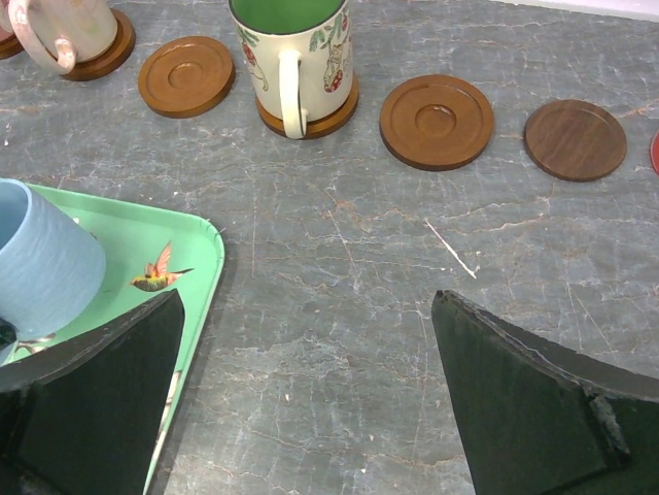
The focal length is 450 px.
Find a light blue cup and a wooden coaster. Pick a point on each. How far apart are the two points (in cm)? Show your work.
Light blue cup: pixel (5, 253), depth ≈ 29.1 cm
Wooden coaster: pixel (575, 134), depth ≈ 41.6 cm
Offset across the image ≈ 46.3 cm
Depth offset = 41.6 - 29.1 = 12.5 cm
Straight-line distance = √(offset across the image² + depth offset²) = √(46.3² + 12.5²) = 48.0 cm
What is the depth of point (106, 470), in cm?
9.5
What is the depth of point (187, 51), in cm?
50.8
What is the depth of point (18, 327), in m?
0.33
